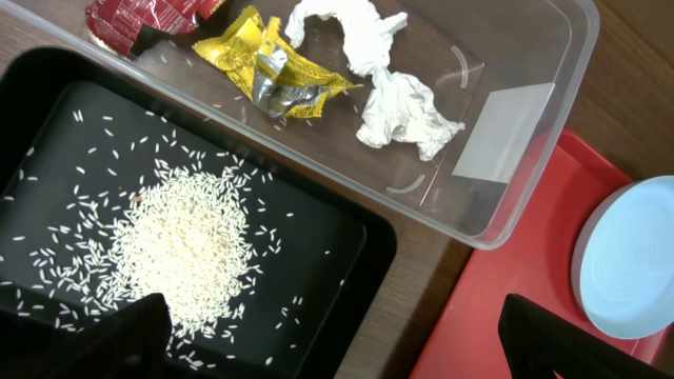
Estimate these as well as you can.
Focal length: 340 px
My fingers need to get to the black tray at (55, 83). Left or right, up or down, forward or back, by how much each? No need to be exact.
left by 18 centimetres, then up by 4 centimetres, then forward by 16 centimetres
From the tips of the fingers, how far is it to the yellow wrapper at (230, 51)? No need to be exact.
22 centimetres
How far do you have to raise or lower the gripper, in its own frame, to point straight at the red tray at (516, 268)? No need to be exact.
down by 15 centimetres
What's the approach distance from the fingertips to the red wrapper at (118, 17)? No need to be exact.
17 centimetres
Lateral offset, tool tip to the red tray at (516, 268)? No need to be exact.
right by 18 centimetres
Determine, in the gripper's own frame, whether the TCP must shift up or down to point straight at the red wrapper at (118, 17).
up
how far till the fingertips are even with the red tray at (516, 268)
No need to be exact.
21 centimetres
